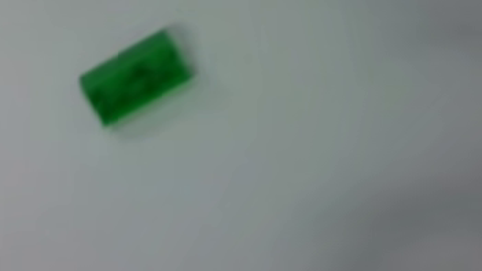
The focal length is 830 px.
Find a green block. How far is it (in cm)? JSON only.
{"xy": [146, 70], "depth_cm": 25.4}
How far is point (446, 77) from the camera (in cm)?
24.8
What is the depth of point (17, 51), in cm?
27.4
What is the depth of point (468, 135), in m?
0.241
